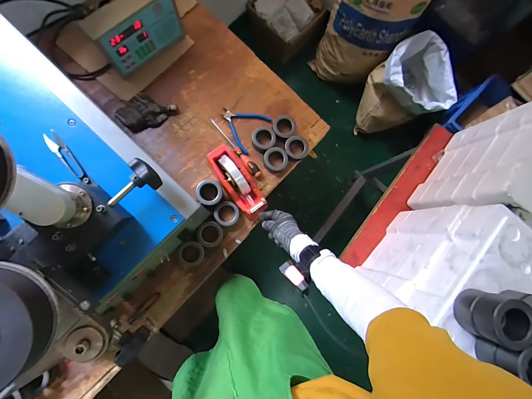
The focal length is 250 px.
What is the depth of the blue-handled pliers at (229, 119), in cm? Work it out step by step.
Edge pixels: (222, 118), (270, 118)
Real span parallel to the image plane ≈ 14.3 cm
Apparent span = 270 - 222 = 48 px
Depth = focal length * real span / apparent span = 250 * 14.3 / 48 = 74.5 cm
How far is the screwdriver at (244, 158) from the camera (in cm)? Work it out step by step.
Edge pixels: (212, 118), (258, 177)
Real span parallel to the image plane ≈ 21.5 cm
Apparent span = sqrt((258 - 212)^2 + (177 - 118)^2) = 75 px
Depth = focal length * real span / apparent span = 250 * 21.5 / 75 = 71.7 cm
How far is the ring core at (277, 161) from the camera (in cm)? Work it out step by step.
Edge pixels: (275, 146), (275, 173)
Real span parallel to the image plane ≈ 7.7 cm
Apparent span = 173 - 146 = 27 px
Depth = focal length * real span / apparent span = 250 * 7.7 / 27 = 71.3 cm
